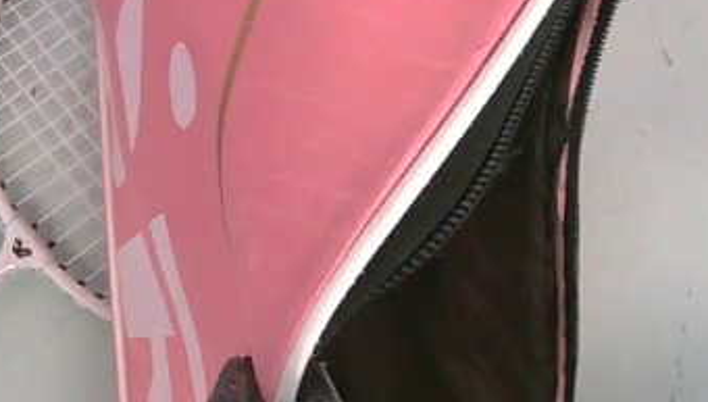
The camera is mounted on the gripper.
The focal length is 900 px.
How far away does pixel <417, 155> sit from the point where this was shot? Estimated at 12.5 cm.
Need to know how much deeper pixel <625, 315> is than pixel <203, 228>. 23.8 cm, approximately.
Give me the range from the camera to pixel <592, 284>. 39.2 cm, roughly.
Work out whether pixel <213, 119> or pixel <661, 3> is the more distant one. Pixel <661, 3>, by depth.
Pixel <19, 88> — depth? Depth: 35.0 cm.
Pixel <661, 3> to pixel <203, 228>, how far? About 31.7 cm.
